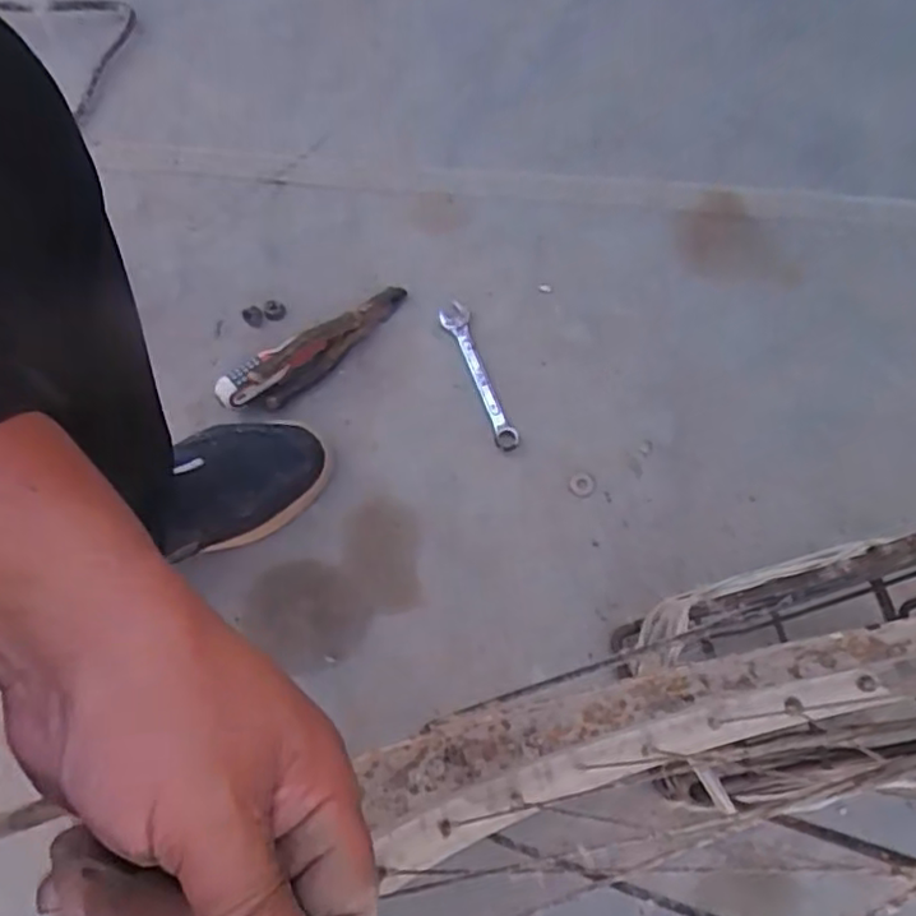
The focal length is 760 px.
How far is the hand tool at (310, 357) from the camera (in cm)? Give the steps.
Opposite edges: (224, 406), (406, 289)
Physical span across the view ≈ 19.7 cm
Span in the image = √((406 - 224)² + (406 - 289)²) = 216 px
Depth = focal length · physical span / span in the image = 760 · 19.7 / 216 = 69.3 cm
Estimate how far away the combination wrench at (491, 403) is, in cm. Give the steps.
Opposite edges: (449, 305), (516, 448)
Physical span across the view ≈ 14.5 cm
Span in the image = √((516 - 449)² + (448 - 305)²) = 158 px
Depth = focal length · physical span / span in the image = 760 · 14.5 / 158 = 69.7 cm
